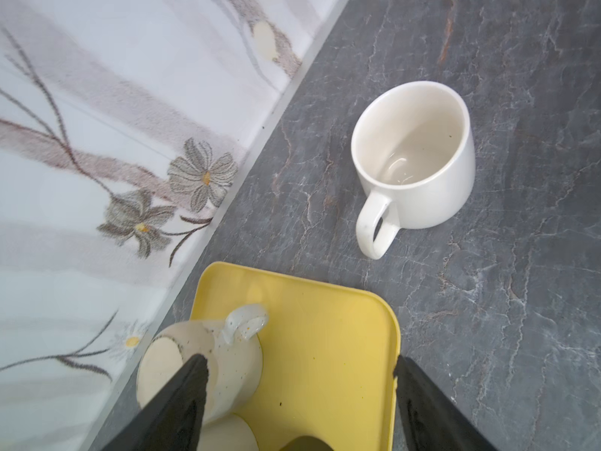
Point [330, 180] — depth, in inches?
It's roughly 12.0 inches from the lens.

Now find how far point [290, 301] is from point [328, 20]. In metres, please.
0.405 metres

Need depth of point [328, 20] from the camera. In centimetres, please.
Close to 39.5 centimetres.

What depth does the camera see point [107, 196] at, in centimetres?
Approximately 31.7 centimetres.

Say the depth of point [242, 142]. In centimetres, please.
The depth is 40.6 centimetres.

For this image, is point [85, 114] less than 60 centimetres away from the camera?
yes

